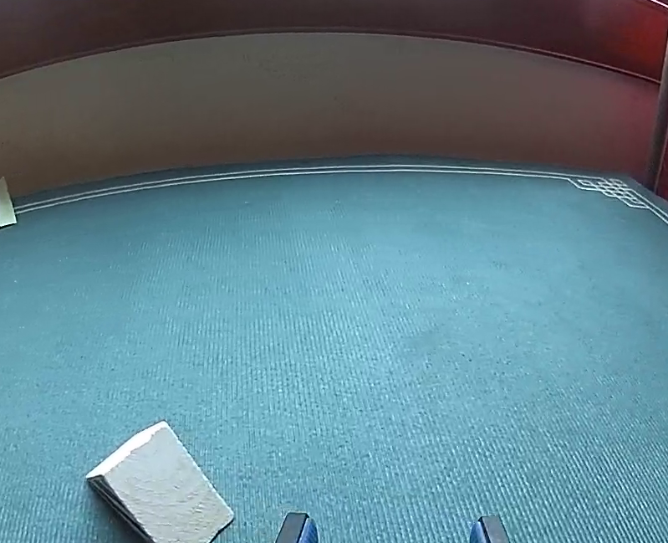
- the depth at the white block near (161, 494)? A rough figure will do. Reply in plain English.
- Somewhere near 151 millimeters.
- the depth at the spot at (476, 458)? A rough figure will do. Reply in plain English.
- Somewhere near 188 millimeters.
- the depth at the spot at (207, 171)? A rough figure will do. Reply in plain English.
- Somewhere near 448 millimeters.
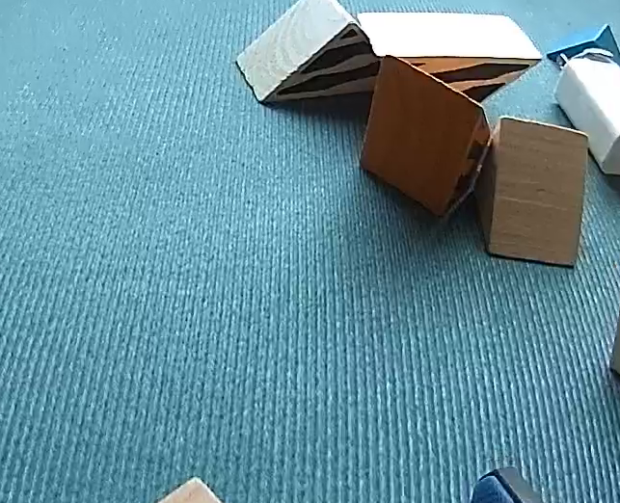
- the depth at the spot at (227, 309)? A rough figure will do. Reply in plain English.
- Somewhere near 138 millimeters.
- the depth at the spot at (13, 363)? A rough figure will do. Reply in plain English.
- Somewhere near 120 millimeters.
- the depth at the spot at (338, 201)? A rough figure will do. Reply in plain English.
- Somewhere near 166 millimeters.
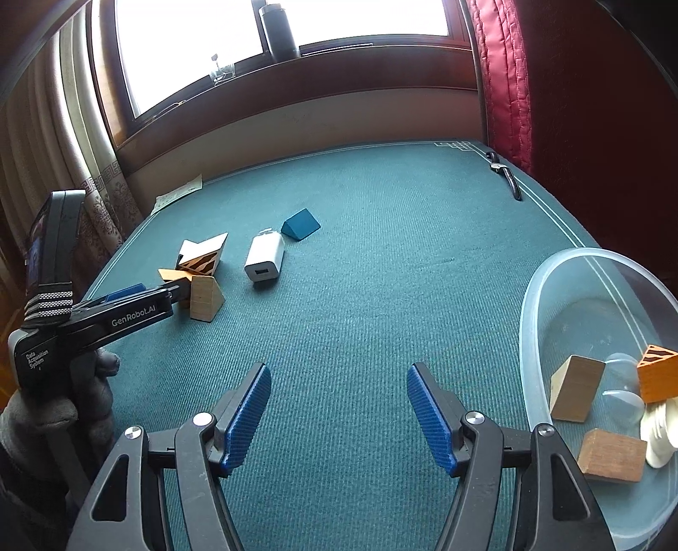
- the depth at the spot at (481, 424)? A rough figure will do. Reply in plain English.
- Somewhere near 68 millimeters.
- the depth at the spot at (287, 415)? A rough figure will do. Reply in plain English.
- Somewhere near 141 millimeters.
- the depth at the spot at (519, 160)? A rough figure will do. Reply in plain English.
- Somewhere near 325 millimeters.
